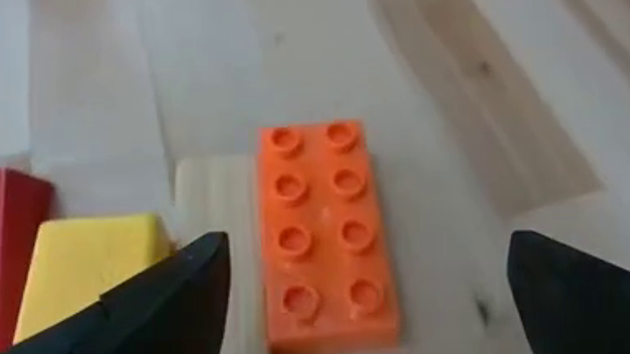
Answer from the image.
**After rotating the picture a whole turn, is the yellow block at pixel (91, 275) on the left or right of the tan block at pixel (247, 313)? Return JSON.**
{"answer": "left"}

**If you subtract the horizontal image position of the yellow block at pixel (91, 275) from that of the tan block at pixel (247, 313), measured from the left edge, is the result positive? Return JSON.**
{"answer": "yes"}

